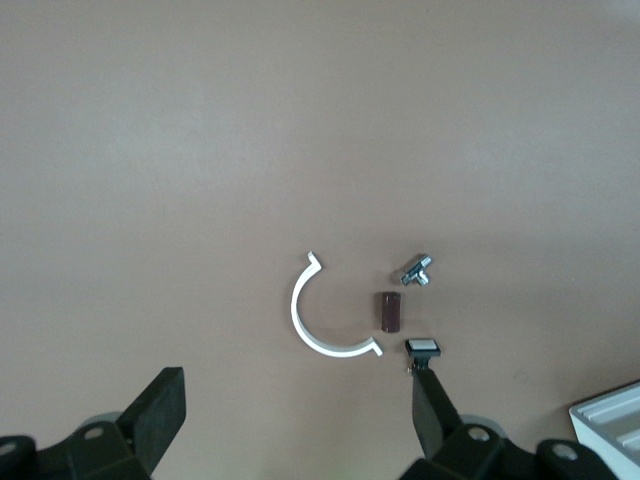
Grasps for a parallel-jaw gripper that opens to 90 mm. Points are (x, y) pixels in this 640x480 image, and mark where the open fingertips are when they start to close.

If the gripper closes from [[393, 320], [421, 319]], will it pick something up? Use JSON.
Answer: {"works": false, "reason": "finger_hits_object"}

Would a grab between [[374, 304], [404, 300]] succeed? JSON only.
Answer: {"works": true}

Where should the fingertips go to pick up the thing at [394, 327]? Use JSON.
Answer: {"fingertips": [[375, 309], [403, 310]]}

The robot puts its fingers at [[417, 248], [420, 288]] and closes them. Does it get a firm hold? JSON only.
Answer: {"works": true}

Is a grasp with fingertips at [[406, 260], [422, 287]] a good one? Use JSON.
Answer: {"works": true}

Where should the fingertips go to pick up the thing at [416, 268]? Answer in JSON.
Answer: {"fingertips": [[406, 258], [428, 285]]}

